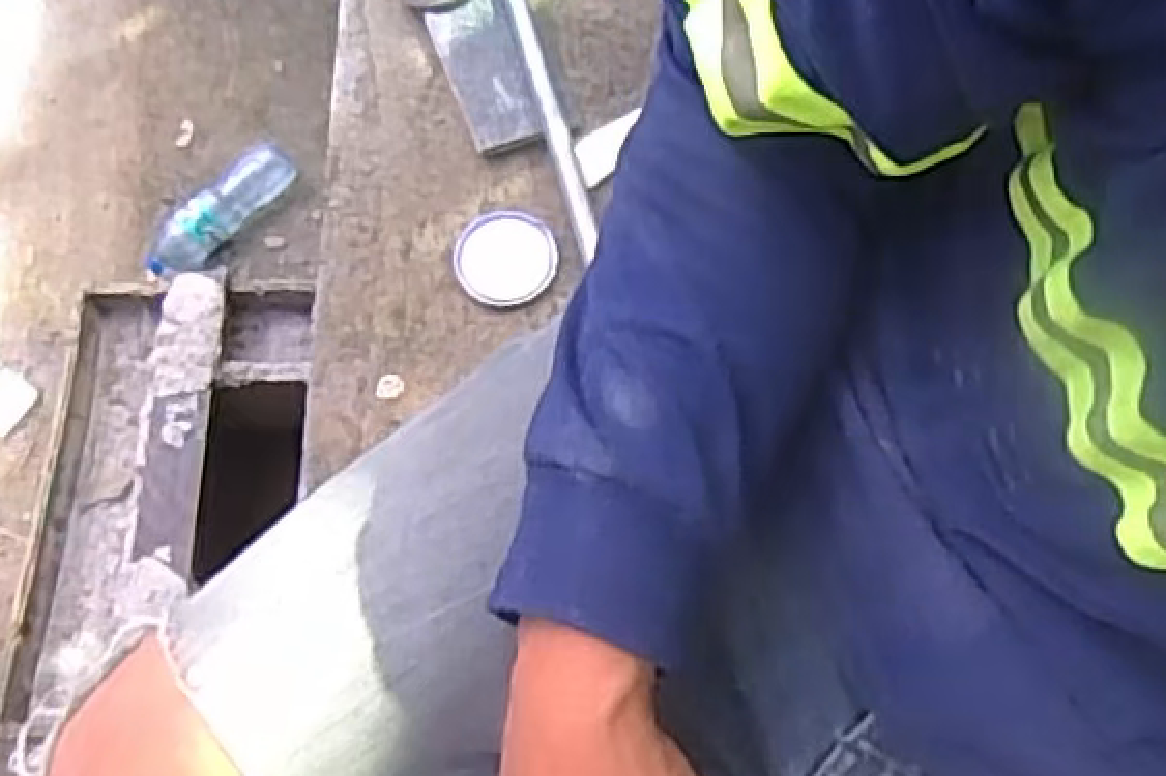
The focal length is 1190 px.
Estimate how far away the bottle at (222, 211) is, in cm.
187.2
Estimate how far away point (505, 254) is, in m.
1.079
